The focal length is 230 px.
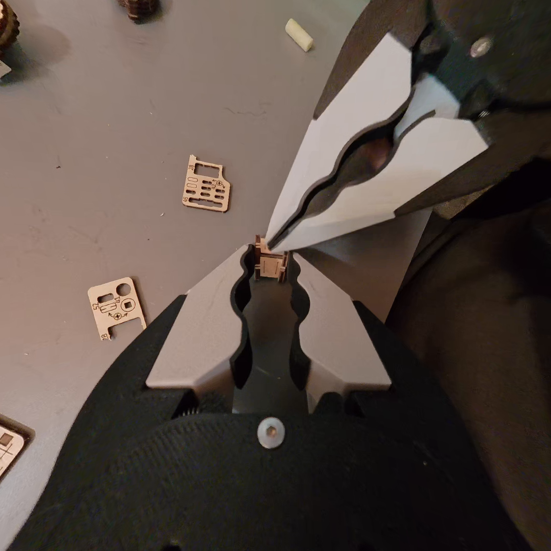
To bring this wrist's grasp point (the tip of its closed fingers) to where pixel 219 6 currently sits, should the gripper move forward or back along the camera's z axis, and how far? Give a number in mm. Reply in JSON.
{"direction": "forward", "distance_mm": 40}

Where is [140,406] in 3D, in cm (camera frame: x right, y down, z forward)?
(-3.4, 3.3, 5.8)

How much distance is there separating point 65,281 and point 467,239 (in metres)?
0.298

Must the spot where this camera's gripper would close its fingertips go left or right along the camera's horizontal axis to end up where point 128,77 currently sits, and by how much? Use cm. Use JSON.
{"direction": "left", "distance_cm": 10.2}

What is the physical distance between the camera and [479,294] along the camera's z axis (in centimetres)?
16.8

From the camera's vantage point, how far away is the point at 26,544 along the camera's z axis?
0.039 meters

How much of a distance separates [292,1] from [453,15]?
0.695 ft

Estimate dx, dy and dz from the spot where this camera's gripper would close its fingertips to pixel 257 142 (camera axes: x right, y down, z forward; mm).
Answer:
(-14, -85, 20)

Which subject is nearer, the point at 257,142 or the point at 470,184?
the point at 470,184

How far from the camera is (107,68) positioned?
0.157 meters

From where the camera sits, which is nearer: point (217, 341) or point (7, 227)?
point (217, 341)

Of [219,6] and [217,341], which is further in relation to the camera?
[219,6]

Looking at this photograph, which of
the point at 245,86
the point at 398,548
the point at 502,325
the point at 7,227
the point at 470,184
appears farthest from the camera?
the point at 245,86

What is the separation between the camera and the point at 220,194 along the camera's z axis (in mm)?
153

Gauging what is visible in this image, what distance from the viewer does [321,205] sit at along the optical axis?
0.594ft

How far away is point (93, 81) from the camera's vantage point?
15.3 centimetres

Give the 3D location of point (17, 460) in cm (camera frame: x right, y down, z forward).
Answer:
(-11.7, 8.4, 10.5)

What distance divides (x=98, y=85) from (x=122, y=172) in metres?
0.066

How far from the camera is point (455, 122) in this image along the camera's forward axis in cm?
9.3

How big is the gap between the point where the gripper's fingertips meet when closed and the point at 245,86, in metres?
0.139

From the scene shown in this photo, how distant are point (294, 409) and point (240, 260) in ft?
0.310

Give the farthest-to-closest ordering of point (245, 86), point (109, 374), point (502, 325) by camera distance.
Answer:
point (245, 86) > point (502, 325) > point (109, 374)

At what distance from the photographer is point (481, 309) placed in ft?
0.527

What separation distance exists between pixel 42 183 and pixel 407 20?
0.196 metres

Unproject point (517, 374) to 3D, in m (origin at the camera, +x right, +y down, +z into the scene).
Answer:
(0.138, 0.056, 0.132)

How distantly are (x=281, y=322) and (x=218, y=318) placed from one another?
69mm

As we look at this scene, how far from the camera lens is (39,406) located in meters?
0.111
